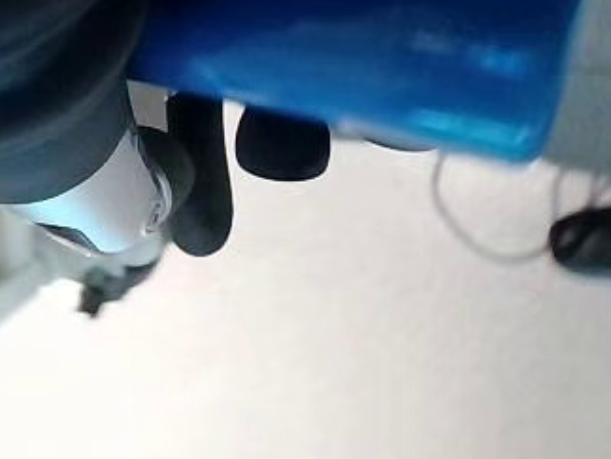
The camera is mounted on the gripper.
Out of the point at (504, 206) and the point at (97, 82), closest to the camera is the point at (97, 82).
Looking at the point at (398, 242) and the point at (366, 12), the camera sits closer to the point at (366, 12).
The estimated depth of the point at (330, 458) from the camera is 32.1 inches.
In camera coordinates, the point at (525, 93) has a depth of 3.2 inches.
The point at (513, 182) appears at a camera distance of 23.9 inches.
